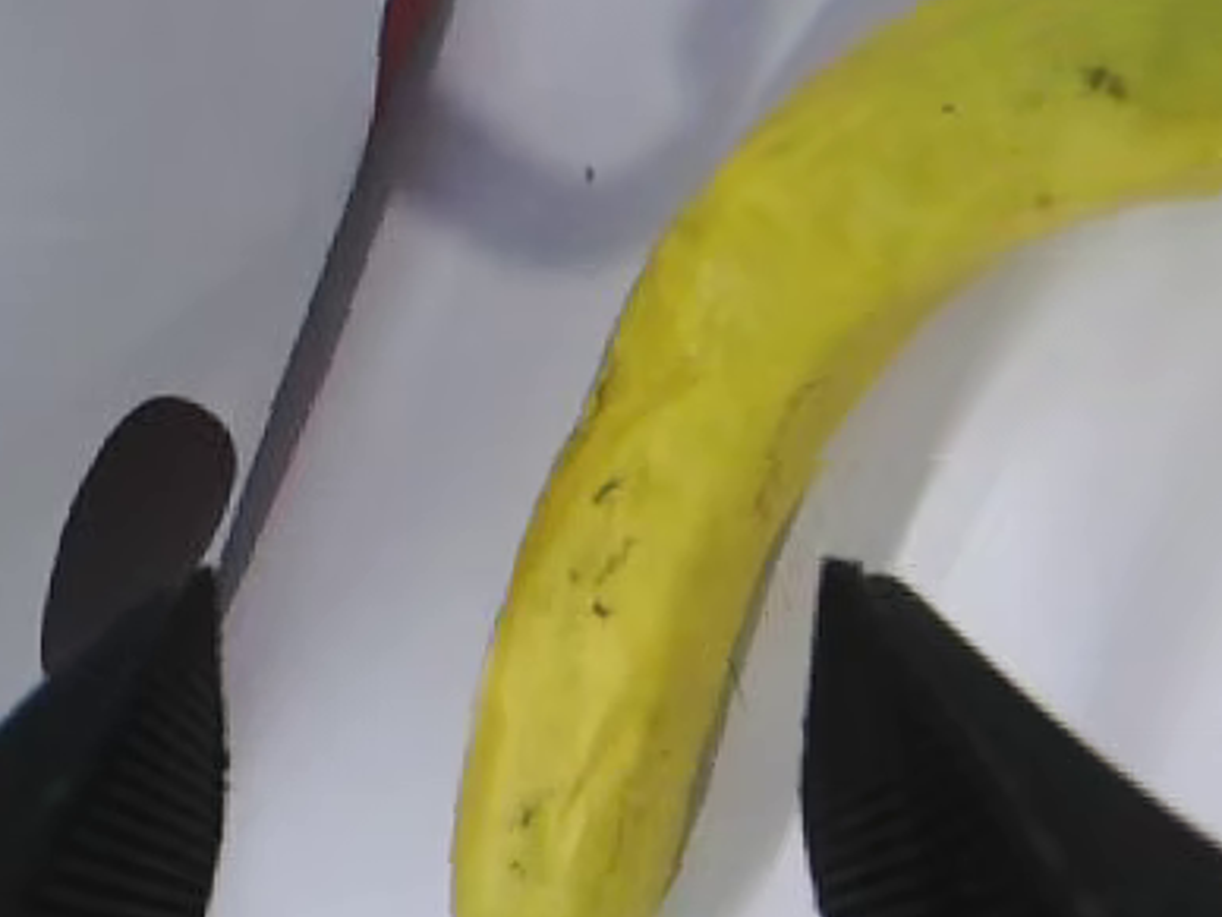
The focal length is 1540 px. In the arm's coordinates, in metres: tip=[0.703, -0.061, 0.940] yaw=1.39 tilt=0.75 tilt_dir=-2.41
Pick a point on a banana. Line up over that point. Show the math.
Banana: at (829, 379)
Where the gripper would land: (1000, 529)
Error right in the picture ≈ -0.012 m
Error up in the picture ≈ 0.022 m
Picture right, in the arm's axes = (cos(yaw), sin(yaw)) = (cos(1.39), sin(1.39)) = (0.180, 0.984)
Picture up, in the arm's axes = (-sin(yaw), cos(yaw)) = (-0.984, 0.180)
Move = error right × picture right + error up × picture up = -0.012 × (0.180, 0.984) + 0.022 × (-0.984, 0.180) = (-0.024, -0.008) m
Goal = tip + move = (0.703, -0.061) + (-0.024, -0.008) = (0.679, -0.069) m
Distance to move = √((-0.024)² + (-0.008)²) = 0.025 m
Lined up to begin with (within 0.02 m)? 0.025 ≥ 0.02, so no
